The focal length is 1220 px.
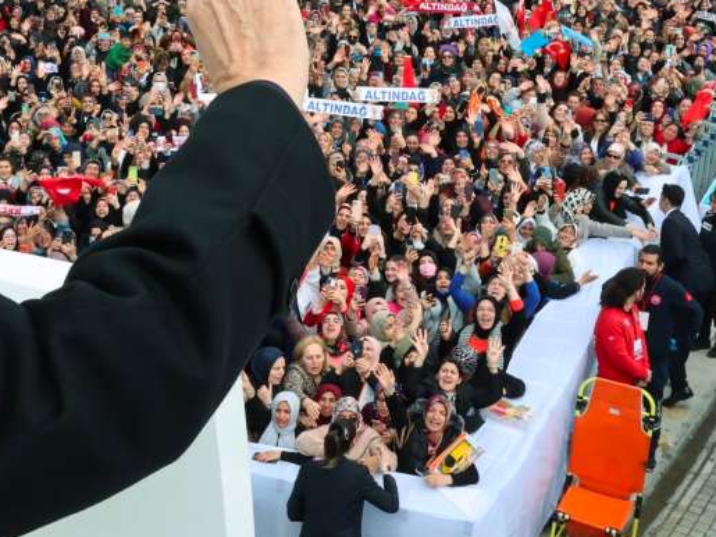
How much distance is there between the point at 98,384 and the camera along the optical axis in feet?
2.50

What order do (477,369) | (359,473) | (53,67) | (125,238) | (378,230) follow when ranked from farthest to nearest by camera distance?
(53,67) > (378,230) > (477,369) > (359,473) > (125,238)

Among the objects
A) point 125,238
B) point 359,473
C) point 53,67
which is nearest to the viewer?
point 125,238

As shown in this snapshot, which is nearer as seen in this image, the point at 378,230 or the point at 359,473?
the point at 359,473

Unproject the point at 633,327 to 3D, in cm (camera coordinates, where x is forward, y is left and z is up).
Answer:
(822, -177, -37)

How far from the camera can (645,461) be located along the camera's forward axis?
801 centimetres

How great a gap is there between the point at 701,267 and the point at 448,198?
2.11 meters

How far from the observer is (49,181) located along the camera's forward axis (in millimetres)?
10121

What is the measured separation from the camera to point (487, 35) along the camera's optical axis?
16.1 metres

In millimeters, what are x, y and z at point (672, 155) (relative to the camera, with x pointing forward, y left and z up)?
(12430, -3068, 1132)

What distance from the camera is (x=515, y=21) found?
17.5 meters

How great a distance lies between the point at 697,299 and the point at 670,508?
2.38 m

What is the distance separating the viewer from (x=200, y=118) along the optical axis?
2.96 feet

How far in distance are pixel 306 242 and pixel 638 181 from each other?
36.4 ft

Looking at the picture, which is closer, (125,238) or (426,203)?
(125,238)

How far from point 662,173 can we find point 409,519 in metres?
6.20

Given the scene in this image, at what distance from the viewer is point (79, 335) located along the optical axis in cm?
76

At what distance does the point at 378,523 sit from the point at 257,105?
20.2 ft

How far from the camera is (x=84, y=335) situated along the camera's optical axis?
0.76 meters

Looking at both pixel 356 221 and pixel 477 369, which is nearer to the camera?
pixel 477 369

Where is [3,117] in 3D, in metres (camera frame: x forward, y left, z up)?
(13.20, 3.96, 1.68)

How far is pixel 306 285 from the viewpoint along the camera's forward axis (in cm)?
894

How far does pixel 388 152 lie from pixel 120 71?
179 inches
